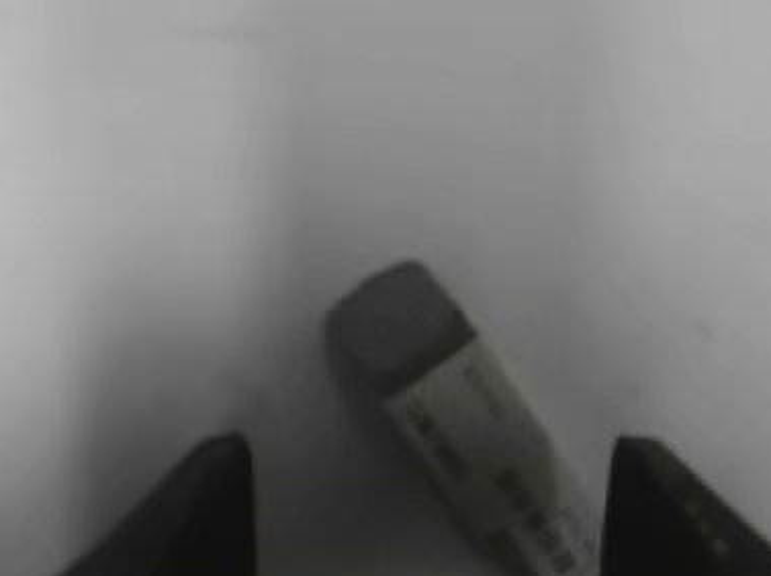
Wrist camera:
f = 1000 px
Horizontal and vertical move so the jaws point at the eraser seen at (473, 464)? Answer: 6 mm to the right; 2 mm up
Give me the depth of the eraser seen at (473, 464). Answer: 132 mm
